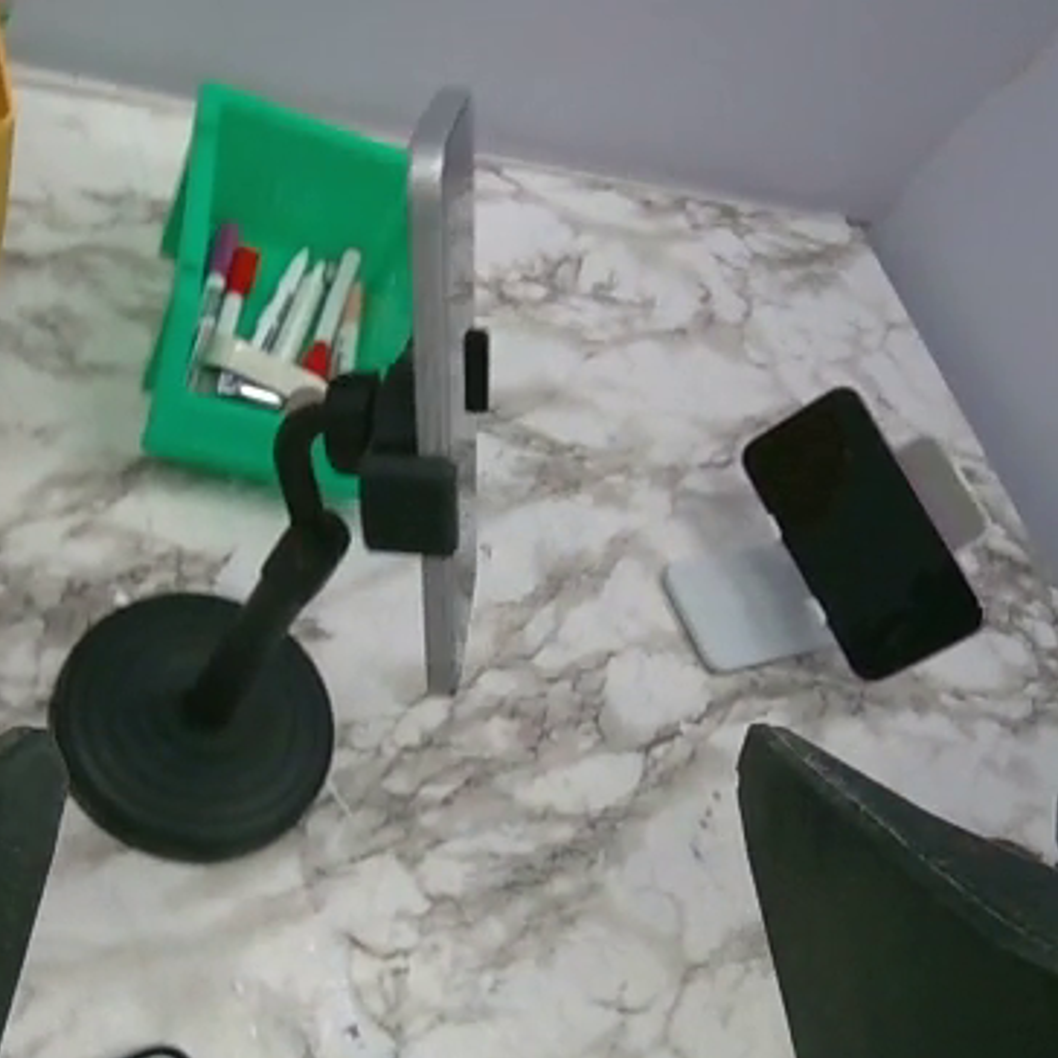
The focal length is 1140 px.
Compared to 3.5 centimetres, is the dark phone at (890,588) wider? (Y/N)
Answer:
Y
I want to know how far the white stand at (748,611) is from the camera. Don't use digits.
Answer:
Sixty-three centimetres
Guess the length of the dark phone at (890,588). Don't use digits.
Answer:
Fourteen centimetres
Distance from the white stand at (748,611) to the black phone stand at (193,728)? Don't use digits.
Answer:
Thirty-three centimetres
